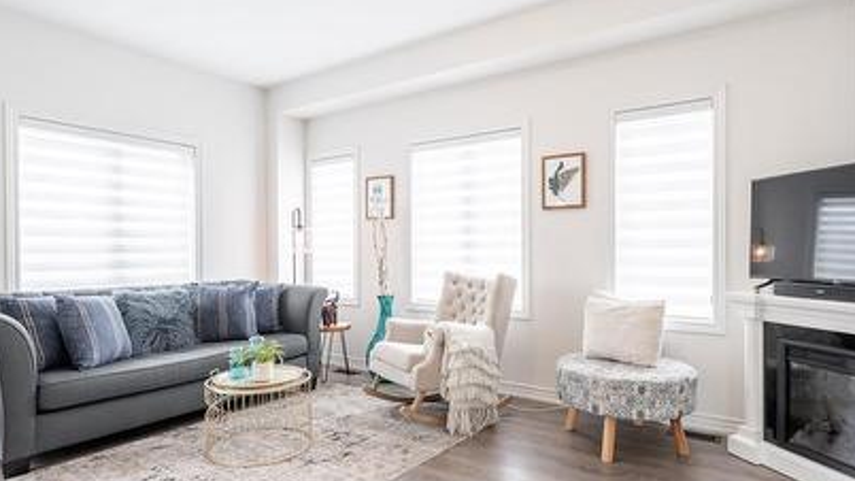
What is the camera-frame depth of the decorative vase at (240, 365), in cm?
289.1
